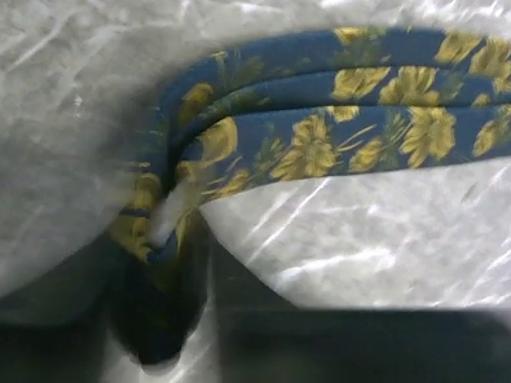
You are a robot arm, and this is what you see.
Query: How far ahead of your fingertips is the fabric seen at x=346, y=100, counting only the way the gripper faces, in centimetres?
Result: 8.3cm.
